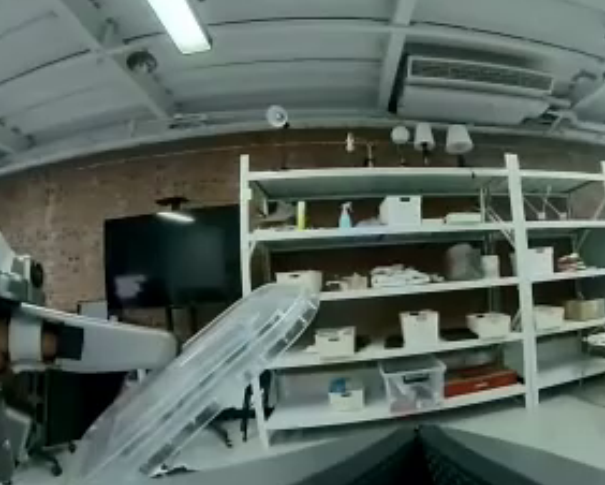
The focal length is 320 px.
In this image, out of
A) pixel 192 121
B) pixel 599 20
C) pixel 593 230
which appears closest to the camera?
pixel 599 20

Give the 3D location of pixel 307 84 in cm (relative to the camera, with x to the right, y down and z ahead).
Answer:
(-1.1, -137.8, 281.3)

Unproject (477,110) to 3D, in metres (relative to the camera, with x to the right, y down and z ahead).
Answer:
(1.412, -1.181, 2.410)

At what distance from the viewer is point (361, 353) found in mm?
2013

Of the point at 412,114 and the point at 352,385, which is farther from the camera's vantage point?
the point at 412,114

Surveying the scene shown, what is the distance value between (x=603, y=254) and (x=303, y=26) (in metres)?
2.863

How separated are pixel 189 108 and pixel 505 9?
2.834 metres

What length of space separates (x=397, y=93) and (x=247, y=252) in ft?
6.067

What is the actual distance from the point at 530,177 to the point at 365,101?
170.5 centimetres

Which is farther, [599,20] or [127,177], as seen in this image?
[127,177]

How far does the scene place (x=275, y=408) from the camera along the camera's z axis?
2280 millimetres

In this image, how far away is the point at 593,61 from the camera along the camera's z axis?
1758 mm

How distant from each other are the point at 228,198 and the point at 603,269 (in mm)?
3192

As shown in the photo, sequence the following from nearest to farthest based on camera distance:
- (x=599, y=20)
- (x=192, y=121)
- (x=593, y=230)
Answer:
(x=599, y=20), (x=593, y=230), (x=192, y=121)

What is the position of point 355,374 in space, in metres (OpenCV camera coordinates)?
(0.379, 1.064, 2.493)

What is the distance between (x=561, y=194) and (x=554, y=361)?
1.605 metres

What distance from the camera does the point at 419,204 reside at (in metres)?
2.101

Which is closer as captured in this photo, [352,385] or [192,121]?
[352,385]

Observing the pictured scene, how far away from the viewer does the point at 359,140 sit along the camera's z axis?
281.8 centimetres

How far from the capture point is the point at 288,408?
2253 millimetres

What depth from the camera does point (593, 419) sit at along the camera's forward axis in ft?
4.188

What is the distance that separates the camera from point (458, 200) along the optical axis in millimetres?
2604

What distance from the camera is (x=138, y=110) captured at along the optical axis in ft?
10.200
